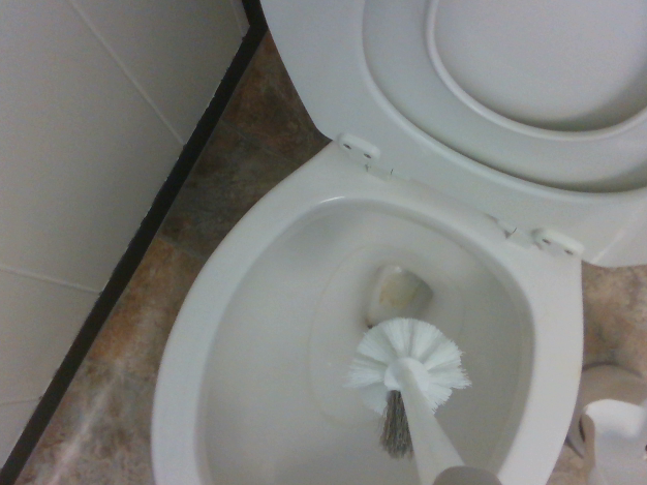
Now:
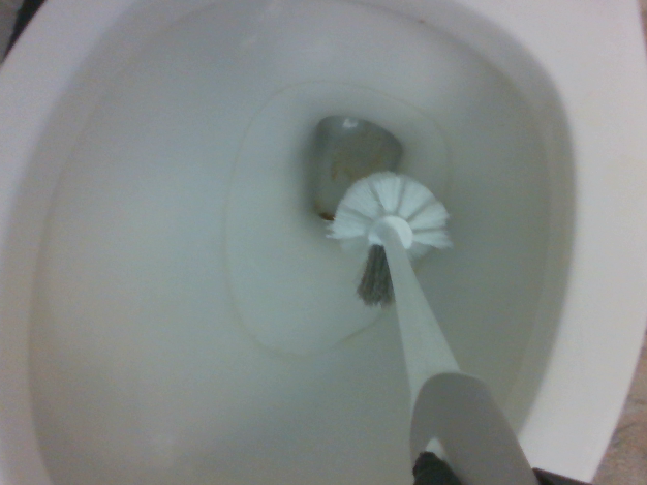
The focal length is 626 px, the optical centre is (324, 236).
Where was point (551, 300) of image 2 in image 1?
[504, 390]
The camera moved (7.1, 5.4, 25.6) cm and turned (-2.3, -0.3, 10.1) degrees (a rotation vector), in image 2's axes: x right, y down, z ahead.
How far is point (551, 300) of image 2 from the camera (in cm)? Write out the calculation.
Match in image 1: (504, 390)
Lens distortion: small
Corrected for the turn = (504, 390) rotated by (2.3, 0.3, -10.1) degrees = (528, 330)
Parallax in y = 330 - 300 = 30 px
Pixels from centre = 330 - 236 = 94 px
Depth = (focal length × move down - pixels from centre × move ahead) / parallax = (626 × 5.4 - 94 × 25.6) / 30 = (3380.4 - 2406.4) / 30 = 974 / 30 = 32.5 cm
